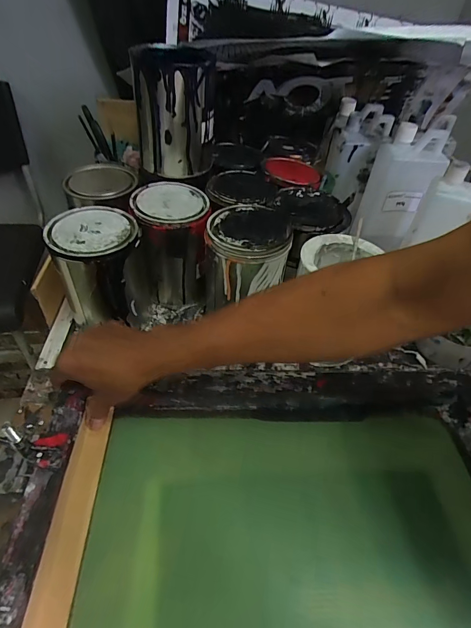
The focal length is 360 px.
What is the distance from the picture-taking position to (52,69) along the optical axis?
0.70 m

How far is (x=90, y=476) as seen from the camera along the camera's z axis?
36.6 cm

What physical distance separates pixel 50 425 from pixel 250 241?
0.965 ft

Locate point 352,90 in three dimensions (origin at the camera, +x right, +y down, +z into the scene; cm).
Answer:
(19.1, -36.5, 58.5)

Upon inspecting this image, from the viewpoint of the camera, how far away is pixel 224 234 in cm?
42.1

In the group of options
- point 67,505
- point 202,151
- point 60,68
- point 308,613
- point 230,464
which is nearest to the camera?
point 308,613

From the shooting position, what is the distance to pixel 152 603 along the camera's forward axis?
12.01 inches

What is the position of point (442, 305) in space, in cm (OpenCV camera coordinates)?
(15.5, -0.7, 26.8)

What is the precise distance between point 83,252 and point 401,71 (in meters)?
0.53

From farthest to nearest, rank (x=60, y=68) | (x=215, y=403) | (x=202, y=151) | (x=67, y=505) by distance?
(x=60, y=68) > (x=202, y=151) > (x=215, y=403) > (x=67, y=505)

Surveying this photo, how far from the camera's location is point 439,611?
1.023 ft

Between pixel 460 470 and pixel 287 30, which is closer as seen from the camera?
pixel 460 470

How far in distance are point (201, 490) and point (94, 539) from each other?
106 millimetres

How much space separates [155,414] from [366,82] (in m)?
0.58

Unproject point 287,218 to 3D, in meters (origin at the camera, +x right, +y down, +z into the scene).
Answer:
(0.067, -0.123, 0.463)

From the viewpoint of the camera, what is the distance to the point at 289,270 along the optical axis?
0.52m

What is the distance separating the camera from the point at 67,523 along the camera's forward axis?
334 millimetres

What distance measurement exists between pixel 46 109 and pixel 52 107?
0.01 meters

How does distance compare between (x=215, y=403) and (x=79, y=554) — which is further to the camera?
(x=215, y=403)

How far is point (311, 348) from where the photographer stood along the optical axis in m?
0.32

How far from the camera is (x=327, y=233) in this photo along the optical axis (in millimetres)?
466

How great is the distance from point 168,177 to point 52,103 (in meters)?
0.44

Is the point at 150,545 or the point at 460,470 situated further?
the point at 460,470
